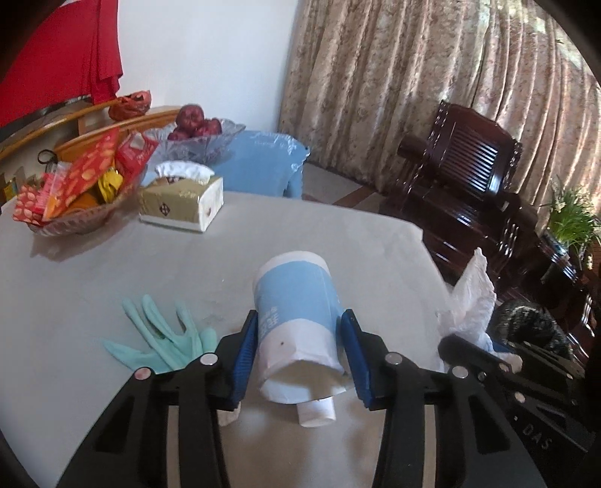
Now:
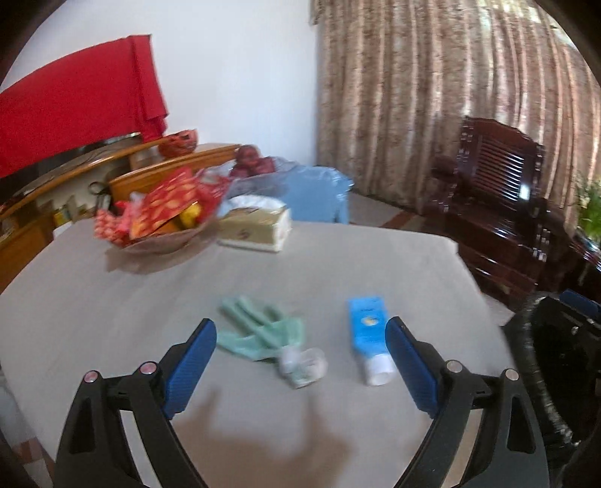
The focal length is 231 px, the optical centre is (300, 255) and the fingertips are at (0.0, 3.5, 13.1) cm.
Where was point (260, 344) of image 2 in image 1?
[161, 365]
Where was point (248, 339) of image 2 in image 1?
[147, 357]
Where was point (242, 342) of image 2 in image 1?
[142, 361]
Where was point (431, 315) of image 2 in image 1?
[386, 315]
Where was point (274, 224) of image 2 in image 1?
[199, 197]
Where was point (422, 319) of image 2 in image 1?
[374, 319]
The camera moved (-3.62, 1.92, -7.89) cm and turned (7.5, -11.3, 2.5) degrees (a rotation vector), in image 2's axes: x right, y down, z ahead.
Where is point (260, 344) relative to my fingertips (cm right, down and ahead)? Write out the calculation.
Match in image 1: (161, 365)
Lens distortion: too large to triangulate
Depth ~ 23.6 cm
Right of the camera ~ -4.5 cm
Down from the camera ~ 9.7 cm
Offset = (right, down, depth) - fingertips = (-4.5, 9.7, 23.6) - (0.0, 3.5, 13.1) = (-4.5, 6.2, 10.5) cm
Between the fingers? no
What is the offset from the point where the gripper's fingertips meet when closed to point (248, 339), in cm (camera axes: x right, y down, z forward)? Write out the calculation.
Match in image 1: (147, 357)
Lens distortion: too large to triangulate
Depth ~ 23.8 cm
Right of the camera ~ -5.8 cm
Down from the camera ~ 9.3 cm
Offset = (right, down, depth) - fingertips = (-5.8, 9.3, 23.8) - (0.0, 3.5, 13.1) = (-5.8, 5.8, 10.7) cm
Between the fingers? no
